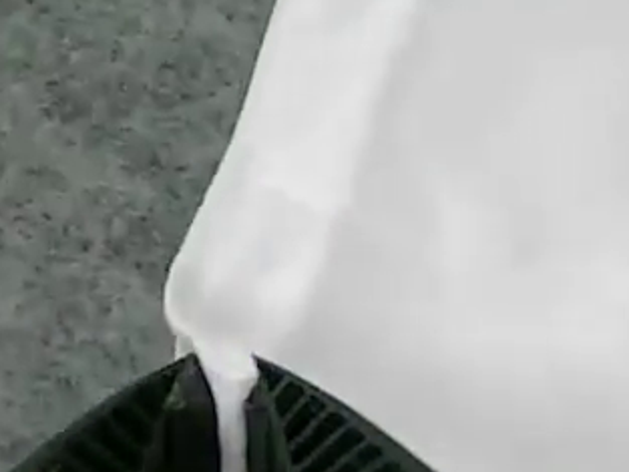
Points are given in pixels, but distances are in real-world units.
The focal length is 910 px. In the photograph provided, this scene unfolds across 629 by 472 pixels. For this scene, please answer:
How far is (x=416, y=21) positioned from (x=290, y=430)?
0.080 meters

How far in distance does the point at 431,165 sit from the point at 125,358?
63 mm

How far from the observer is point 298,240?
0.155 meters

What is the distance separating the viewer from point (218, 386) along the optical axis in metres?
0.125

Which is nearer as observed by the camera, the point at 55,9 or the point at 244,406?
the point at 244,406

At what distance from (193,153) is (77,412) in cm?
5.1

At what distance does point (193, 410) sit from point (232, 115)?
65mm

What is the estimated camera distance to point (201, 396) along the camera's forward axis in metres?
0.122

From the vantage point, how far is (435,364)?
0.151 meters

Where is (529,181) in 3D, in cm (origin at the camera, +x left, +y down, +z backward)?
(-3.6, -0.9, -15.6)

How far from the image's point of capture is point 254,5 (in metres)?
0.169

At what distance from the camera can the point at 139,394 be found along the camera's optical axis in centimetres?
11.8

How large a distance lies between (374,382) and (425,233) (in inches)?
1.03

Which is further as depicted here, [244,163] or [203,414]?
[244,163]

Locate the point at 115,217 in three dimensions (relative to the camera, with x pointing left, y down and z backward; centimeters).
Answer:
(3.6, -0.3, -16.4)

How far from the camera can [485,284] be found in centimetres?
15.3

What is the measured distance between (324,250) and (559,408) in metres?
0.045

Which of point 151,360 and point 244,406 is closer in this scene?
point 244,406

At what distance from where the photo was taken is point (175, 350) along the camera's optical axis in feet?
0.522

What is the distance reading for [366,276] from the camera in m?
0.154

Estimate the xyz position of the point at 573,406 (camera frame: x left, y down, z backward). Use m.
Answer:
(-0.041, 0.027, -0.149)
